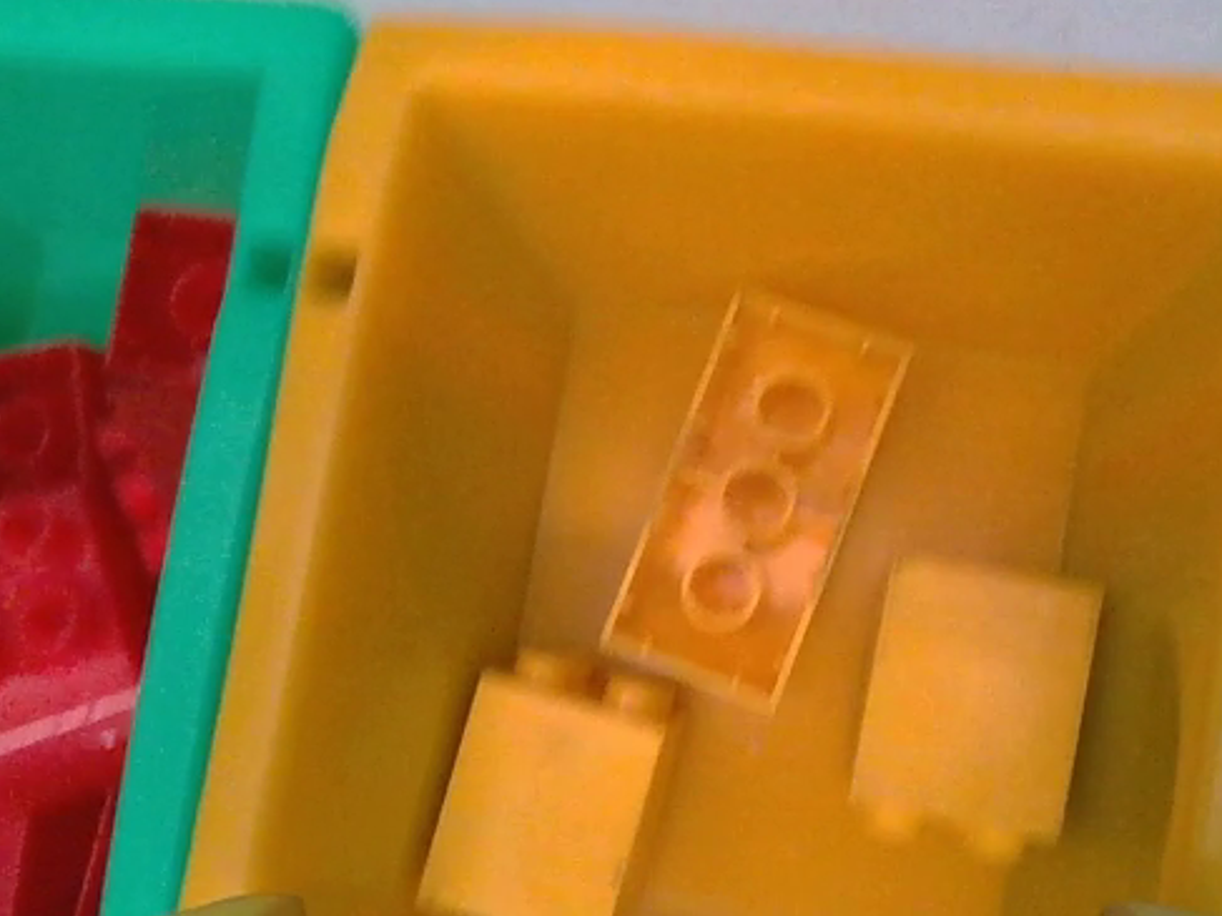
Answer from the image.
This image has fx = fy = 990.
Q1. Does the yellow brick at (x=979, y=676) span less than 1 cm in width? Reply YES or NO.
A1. NO

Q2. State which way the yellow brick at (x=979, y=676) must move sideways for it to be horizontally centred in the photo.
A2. left

